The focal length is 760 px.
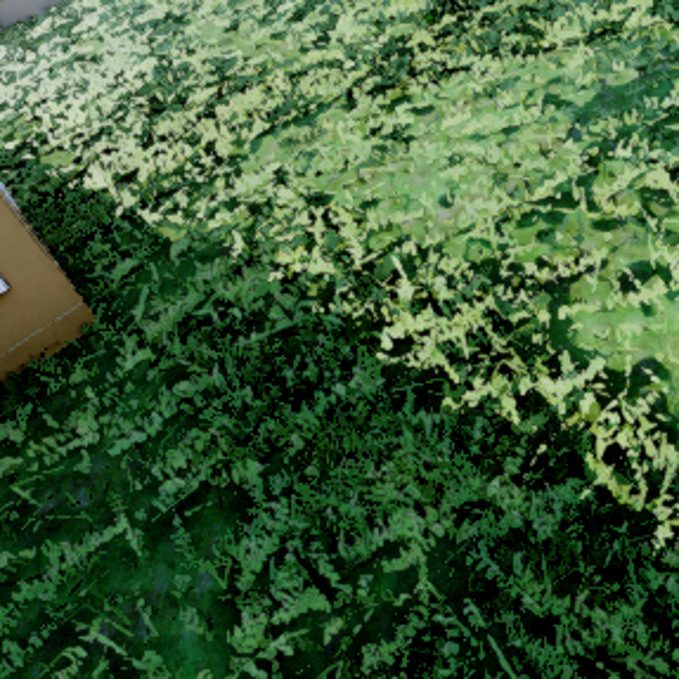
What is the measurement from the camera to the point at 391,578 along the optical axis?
20.4ft

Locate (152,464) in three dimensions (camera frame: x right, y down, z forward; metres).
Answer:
(-1.78, 1.19, 7.68)

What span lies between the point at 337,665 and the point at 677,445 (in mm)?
3141

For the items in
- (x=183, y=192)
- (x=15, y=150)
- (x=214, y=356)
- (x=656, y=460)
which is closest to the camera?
(x=656, y=460)

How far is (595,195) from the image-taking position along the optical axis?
8.53 metres

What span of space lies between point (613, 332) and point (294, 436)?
3.24 m

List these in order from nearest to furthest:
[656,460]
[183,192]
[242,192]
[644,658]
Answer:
[644,658] → [656,460] → [242,192] → [183,192]

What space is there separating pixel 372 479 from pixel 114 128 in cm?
1018

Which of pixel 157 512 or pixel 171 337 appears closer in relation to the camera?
pixel 157 512

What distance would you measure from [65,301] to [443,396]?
5085 mm

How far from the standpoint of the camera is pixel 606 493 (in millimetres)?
6146

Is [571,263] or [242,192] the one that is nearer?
[571,263]

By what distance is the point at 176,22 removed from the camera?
18.1m

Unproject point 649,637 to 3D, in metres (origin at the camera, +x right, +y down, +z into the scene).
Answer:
(2.07, 1.96, 5.03)

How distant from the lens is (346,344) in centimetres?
801

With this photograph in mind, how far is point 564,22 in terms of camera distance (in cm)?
1146

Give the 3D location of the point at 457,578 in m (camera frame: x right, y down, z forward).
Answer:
(0.95, 1.85, 6.06)

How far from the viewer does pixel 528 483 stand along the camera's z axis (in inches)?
253

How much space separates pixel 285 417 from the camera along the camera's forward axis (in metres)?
7.59

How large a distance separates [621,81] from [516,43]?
2.26 metres

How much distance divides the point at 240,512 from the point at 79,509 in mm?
1697

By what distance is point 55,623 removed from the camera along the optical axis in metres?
7.04
